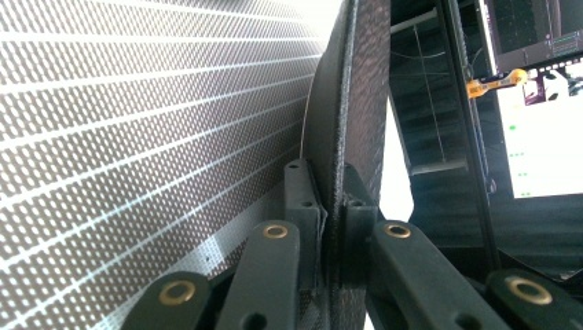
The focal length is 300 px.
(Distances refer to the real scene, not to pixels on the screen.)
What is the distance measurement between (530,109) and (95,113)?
1781 mm

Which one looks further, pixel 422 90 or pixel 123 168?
pixel 422 90

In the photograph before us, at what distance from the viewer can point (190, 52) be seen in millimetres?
122

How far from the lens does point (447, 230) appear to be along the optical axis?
2.00m

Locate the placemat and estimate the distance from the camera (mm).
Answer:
[138,124], 99 mm

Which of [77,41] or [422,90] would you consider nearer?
[77,41]

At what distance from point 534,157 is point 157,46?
6.120 ft

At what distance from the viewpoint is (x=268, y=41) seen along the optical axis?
172 mm

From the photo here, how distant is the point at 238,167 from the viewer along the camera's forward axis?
5.40 inches

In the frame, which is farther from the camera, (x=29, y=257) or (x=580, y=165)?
(x=580, y=165)

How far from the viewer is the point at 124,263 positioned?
8.9 cm

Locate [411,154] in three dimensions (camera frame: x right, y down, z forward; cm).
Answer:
(72.0, -6.1, 177.9)

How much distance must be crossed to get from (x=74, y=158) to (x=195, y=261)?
53 millimetres

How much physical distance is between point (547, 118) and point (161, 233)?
5.906 feet

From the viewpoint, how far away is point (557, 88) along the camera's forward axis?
4.321ft

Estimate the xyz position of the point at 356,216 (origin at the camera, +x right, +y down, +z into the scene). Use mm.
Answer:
(17, 13, 76)

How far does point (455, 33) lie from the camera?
1.03m

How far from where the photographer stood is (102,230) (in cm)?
8.5
